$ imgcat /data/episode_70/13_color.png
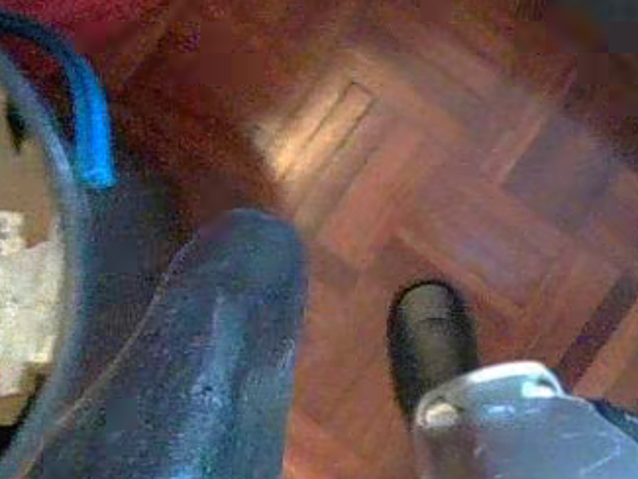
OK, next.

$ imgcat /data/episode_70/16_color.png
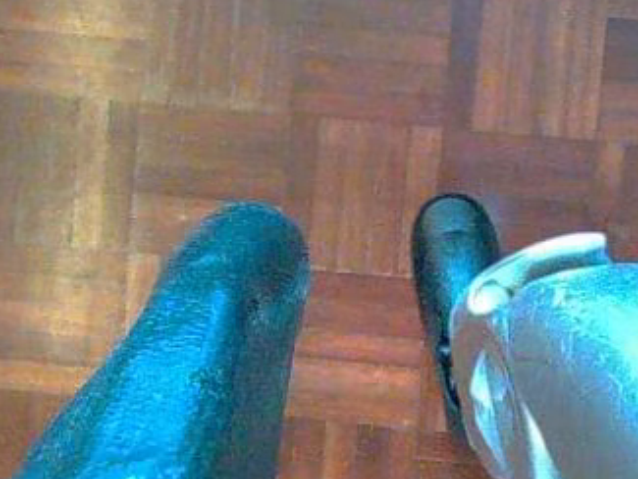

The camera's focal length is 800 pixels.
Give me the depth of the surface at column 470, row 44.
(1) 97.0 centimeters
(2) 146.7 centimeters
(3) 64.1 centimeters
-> 3
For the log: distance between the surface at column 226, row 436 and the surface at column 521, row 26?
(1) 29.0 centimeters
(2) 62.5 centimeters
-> 2
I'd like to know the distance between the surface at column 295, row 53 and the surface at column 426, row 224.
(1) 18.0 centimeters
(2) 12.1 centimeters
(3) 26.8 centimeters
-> 1
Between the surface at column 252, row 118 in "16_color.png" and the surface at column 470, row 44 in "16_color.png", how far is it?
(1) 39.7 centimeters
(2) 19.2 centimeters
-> 2
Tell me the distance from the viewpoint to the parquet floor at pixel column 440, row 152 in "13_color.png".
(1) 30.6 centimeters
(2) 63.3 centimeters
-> 2
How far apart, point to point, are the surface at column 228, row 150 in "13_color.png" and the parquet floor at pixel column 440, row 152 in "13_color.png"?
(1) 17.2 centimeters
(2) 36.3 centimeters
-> 1
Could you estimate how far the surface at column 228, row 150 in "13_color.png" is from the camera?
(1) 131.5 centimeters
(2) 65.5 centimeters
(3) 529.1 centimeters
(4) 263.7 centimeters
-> 2
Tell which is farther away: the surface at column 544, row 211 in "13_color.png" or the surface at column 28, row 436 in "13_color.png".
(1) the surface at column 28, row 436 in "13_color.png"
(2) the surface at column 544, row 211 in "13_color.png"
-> 2
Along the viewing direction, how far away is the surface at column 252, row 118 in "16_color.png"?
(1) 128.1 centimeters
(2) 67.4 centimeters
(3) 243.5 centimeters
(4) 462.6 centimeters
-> 2
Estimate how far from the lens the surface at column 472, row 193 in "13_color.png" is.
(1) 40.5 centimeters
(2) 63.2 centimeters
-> 2
